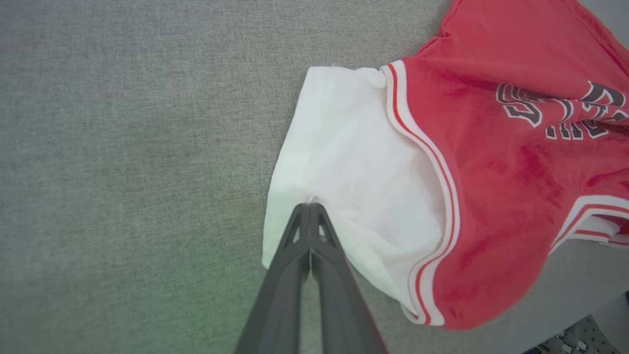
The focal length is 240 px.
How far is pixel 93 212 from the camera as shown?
12.7 cm

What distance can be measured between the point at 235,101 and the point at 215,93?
0.040ft

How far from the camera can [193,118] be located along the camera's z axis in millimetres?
144

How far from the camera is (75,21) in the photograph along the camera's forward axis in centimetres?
13.1

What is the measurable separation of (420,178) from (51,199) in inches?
8.45

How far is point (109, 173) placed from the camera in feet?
0.428

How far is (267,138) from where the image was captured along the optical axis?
0.154 metres

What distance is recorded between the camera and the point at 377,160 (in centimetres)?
15.7

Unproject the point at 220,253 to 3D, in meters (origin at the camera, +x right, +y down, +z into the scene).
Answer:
(-0.053, 0.047, 0.137)

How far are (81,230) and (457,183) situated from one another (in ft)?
0.736

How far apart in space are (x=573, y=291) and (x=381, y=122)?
0.675ft

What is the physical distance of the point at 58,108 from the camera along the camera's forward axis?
0.414ft

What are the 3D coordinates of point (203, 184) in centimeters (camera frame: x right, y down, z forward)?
(-6.5, 0.8, 14.2)

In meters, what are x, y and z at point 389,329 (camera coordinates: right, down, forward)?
(0.047, 0.098, 0.147)

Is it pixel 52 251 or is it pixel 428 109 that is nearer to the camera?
pixel 52 251

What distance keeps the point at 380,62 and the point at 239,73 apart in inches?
4.03

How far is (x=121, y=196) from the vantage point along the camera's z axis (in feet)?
0.431

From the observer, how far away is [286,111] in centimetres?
15.8
